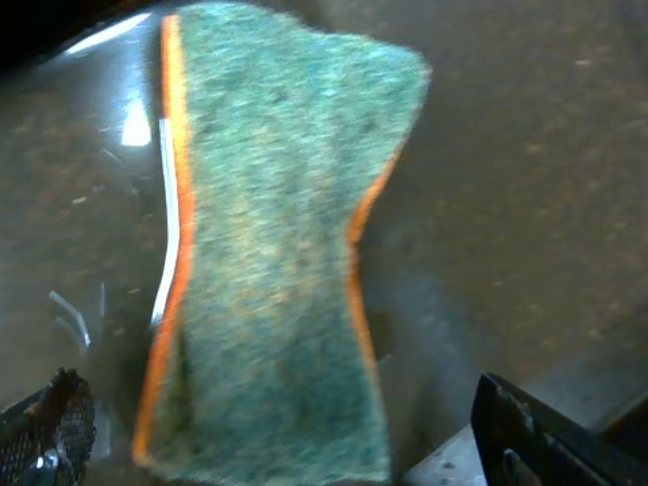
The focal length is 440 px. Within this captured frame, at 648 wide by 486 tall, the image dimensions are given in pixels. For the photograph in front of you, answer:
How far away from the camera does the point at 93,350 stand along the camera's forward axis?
104mm

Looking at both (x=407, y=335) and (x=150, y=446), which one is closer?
(x=150, y=446)

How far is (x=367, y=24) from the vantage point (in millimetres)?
115

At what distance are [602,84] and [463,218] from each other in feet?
0.19

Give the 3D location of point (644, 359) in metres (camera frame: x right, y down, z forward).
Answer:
(0.101, 0.037, 0.148)

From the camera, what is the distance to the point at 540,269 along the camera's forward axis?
13.6 centimetres

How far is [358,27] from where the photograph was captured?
0.11m

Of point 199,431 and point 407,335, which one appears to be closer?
point 199,431

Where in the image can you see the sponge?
[270, 243]

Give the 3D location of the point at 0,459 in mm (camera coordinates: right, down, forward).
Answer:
(-49, 33, 62)

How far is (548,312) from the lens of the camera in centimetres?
13.8

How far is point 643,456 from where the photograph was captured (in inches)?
5.24

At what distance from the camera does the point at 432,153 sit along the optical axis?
124 mm

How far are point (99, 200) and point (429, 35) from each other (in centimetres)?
9.6

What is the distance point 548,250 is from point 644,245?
3.4 cm

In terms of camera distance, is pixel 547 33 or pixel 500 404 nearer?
pixel 500 404

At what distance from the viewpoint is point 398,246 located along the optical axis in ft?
0.41
